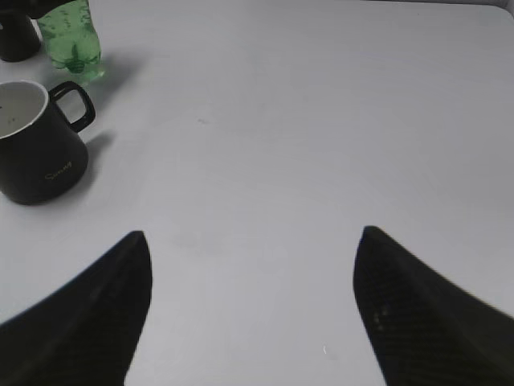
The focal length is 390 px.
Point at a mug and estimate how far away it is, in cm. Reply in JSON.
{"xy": [36, 145], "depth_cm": 34.4}
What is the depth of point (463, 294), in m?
0.084
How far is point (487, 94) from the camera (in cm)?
47.6
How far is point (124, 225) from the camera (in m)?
0.376
